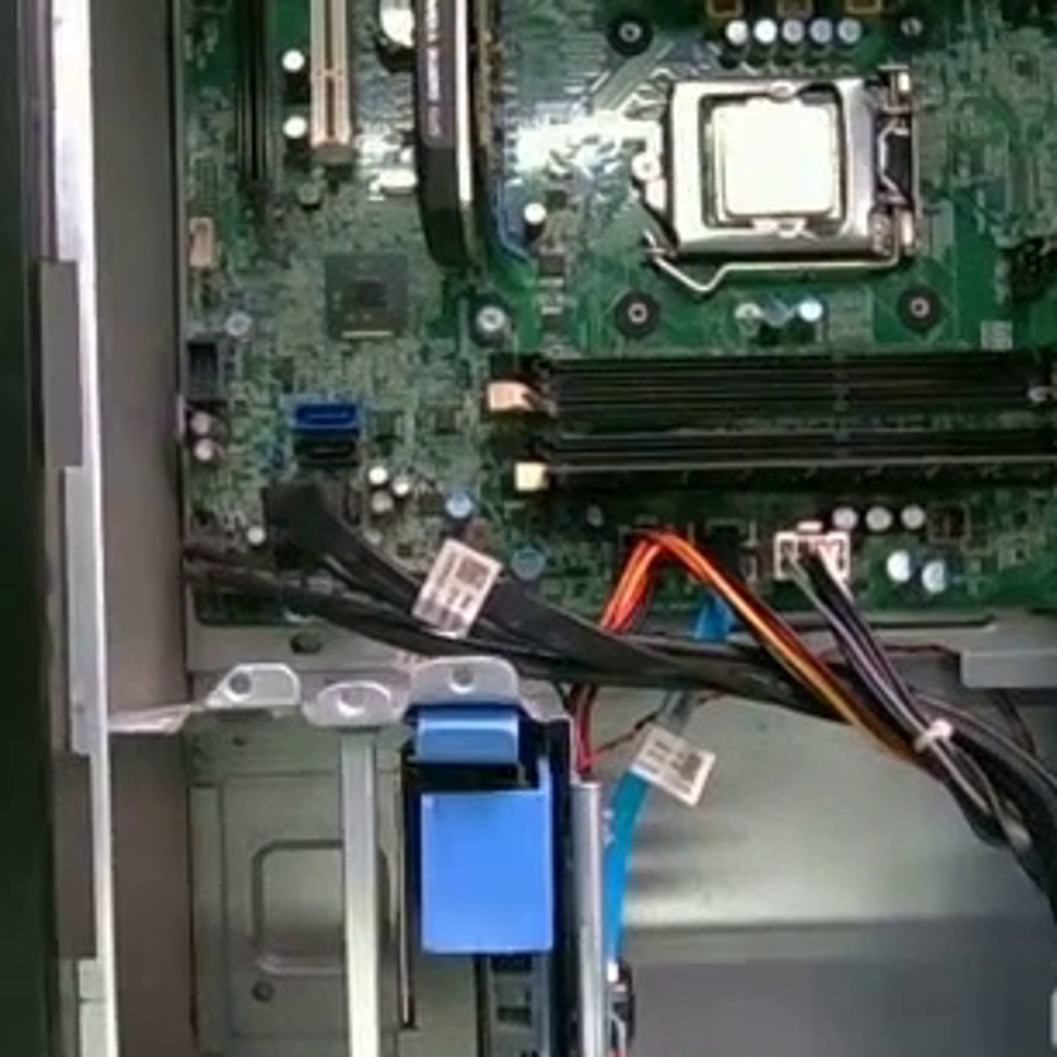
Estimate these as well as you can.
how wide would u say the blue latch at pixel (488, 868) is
0.9 inches
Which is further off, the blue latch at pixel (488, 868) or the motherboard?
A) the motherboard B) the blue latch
A)
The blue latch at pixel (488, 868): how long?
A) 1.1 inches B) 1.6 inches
B)
